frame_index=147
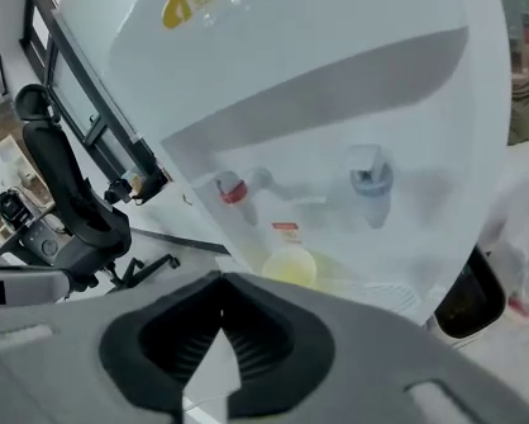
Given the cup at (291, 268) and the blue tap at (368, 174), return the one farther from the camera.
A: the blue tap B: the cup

B

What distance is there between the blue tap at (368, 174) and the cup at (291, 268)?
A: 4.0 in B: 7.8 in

B

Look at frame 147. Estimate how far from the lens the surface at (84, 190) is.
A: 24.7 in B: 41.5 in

A

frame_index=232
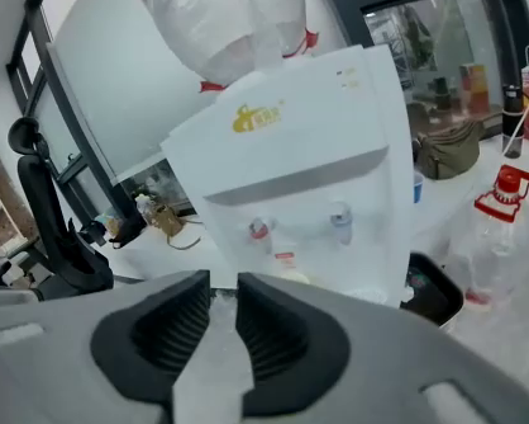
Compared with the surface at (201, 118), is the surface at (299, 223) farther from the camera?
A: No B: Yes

B

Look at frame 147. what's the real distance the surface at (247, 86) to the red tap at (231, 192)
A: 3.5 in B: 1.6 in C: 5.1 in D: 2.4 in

A

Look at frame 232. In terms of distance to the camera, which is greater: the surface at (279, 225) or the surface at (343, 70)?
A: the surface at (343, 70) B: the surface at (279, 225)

B

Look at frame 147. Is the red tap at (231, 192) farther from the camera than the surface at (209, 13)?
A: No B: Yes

B

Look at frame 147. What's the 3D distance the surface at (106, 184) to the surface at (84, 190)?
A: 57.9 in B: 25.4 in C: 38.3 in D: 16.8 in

A

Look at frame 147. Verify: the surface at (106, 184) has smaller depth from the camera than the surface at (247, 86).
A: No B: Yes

A

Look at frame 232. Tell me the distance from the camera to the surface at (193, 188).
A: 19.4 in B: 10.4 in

B

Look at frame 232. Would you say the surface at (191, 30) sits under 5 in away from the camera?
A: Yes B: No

B

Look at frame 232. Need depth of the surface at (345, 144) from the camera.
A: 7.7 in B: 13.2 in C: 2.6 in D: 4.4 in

A

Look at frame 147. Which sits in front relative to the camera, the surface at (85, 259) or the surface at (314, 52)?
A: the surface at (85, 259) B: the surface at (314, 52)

B

